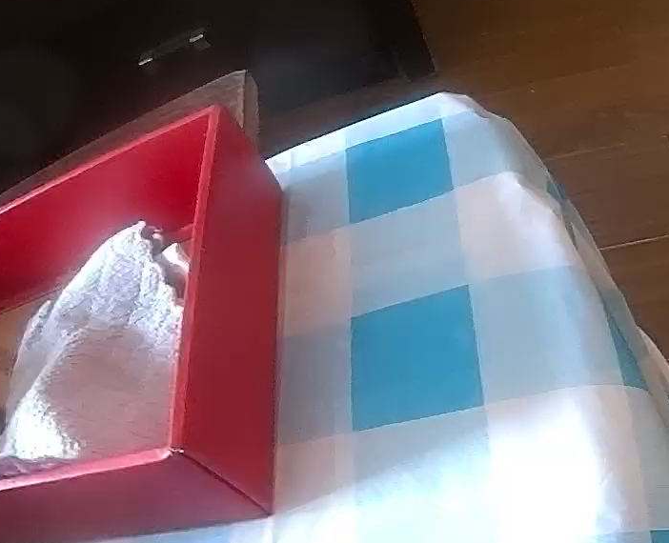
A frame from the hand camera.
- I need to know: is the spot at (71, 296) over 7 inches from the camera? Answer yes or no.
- Yes
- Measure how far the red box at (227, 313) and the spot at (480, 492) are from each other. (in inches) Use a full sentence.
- A string stretched from the red box at (227, 313) to the spot at (480, 492) would measure 4.8 inches.
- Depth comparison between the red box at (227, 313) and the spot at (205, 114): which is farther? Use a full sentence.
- Of the red box at (227, 313) and the spot at (205, 114), the one farther from the camera is the spot at (205, 114).
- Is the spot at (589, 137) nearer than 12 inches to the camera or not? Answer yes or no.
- No
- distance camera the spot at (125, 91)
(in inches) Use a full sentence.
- From the lens, the spot at (125, 91) is about 33.7 inches away.
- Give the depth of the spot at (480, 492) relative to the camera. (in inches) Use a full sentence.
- The z-distance from the camera to the spot at (480, 492) is 9.7 inches.
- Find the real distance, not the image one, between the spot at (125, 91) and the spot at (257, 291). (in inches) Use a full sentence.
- The spot at (257, 291) lies at a distance from the spot at (125, 91) of about 24.8 inches.
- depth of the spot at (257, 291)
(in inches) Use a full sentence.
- The camera is separated from the spot at (257, 291) by 12.6 inches.
